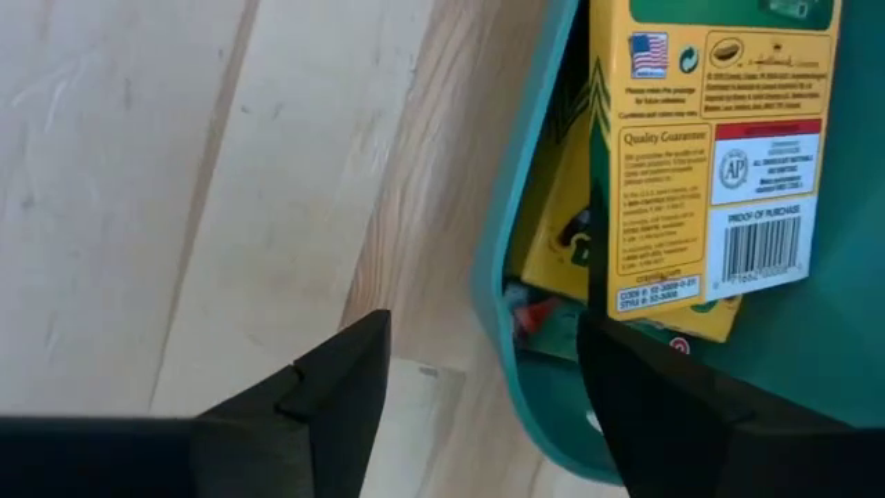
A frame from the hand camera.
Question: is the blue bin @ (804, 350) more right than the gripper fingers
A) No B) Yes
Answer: B) Yes

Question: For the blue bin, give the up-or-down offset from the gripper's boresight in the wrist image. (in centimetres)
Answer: down 1.4 centimeters

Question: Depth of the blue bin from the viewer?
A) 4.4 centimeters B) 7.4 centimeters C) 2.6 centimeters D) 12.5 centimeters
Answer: D) 12.5 centimeters

